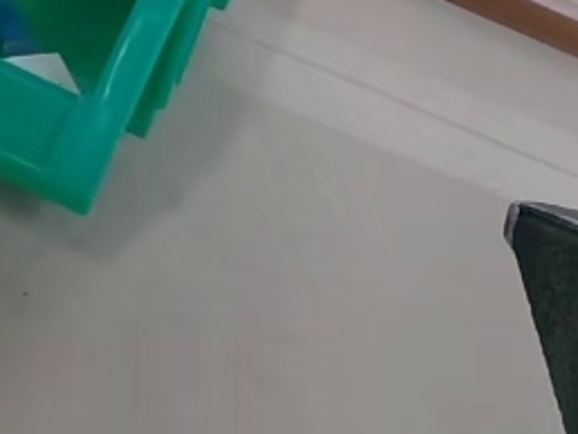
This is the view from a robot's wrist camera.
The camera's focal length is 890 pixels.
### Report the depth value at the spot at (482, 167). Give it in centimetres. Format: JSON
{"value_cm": 33.7}

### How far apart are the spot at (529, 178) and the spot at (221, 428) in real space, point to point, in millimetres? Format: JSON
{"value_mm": 173}

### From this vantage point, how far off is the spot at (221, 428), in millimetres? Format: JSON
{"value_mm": 220}

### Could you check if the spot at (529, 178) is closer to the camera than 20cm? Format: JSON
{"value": false}

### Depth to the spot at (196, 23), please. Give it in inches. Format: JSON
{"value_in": 9.3}

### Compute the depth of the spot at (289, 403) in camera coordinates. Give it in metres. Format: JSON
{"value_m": 0.232}

